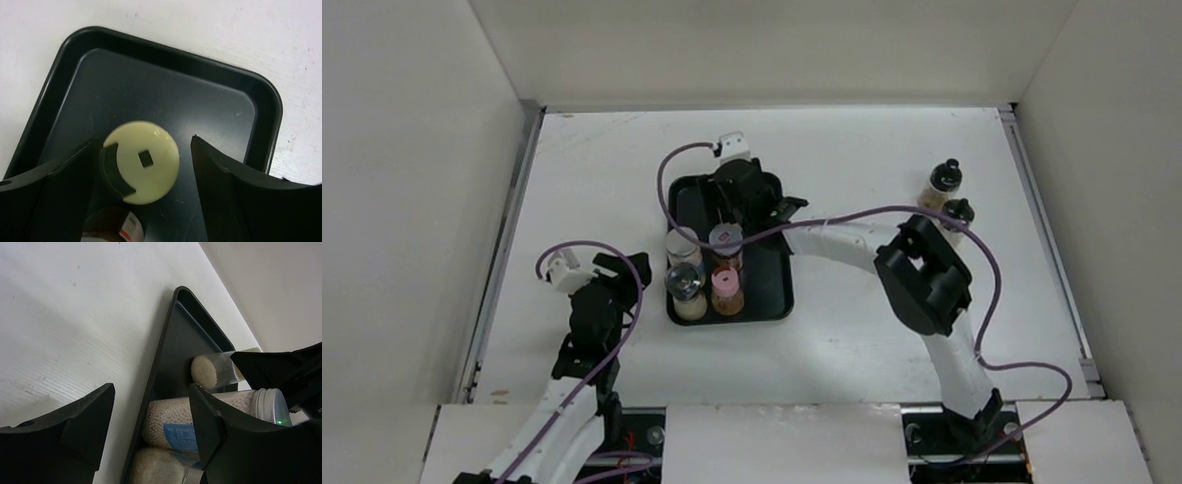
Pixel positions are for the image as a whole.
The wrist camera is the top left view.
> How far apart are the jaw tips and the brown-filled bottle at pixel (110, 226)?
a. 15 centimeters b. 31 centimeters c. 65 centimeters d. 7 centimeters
d
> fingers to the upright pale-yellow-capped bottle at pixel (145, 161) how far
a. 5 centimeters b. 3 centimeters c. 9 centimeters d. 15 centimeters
b
